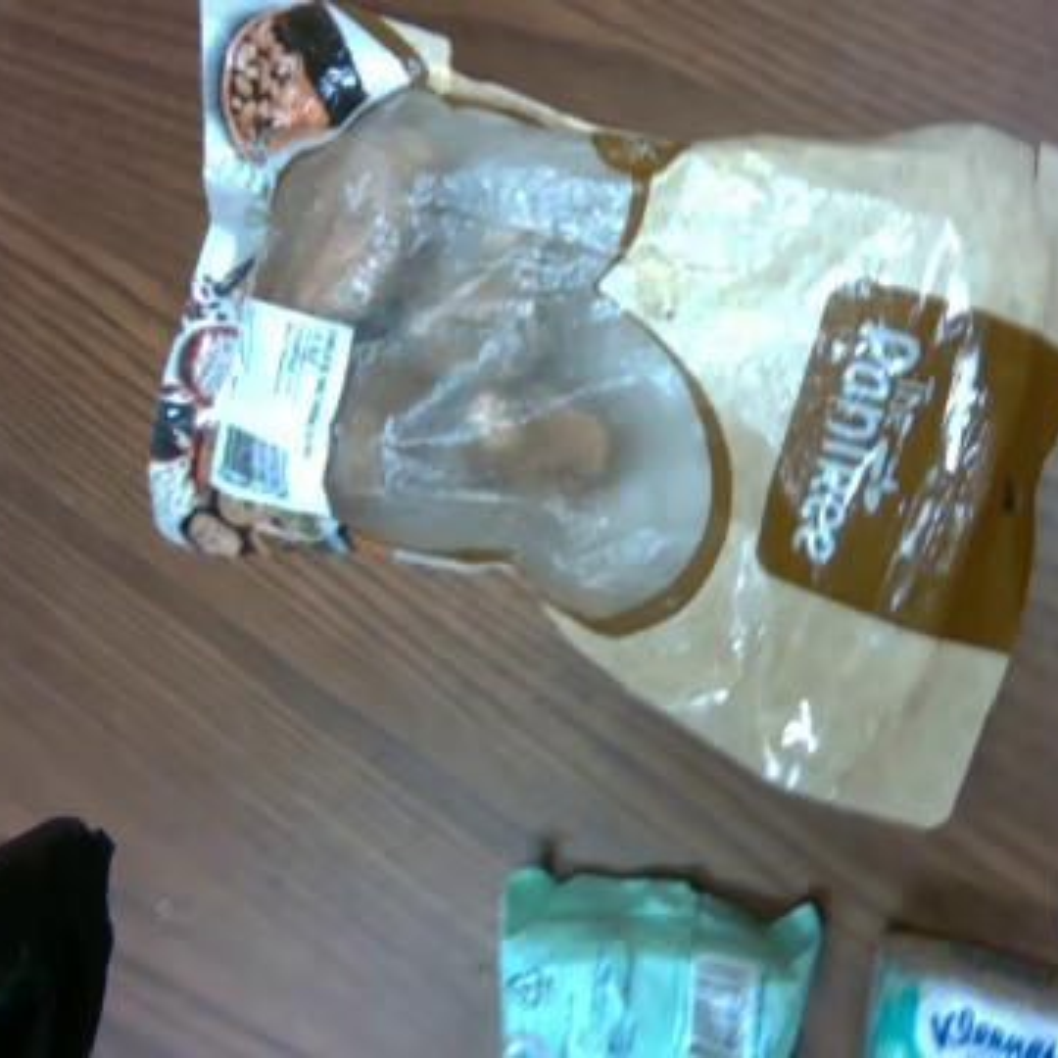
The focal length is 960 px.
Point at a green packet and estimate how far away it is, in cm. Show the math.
Pixel: (650, 974)
Opposite edges: (501, 962), (812, 962)
Span in the image = 812 - 501 = 311 px
True span ~ 7.7 cm
Depth = focal length * true span / span in the image = 960 * 7.7 / 311 = 23.8 cm
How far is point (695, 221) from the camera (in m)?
0.20
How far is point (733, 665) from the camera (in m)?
0.21
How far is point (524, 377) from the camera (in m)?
0.22
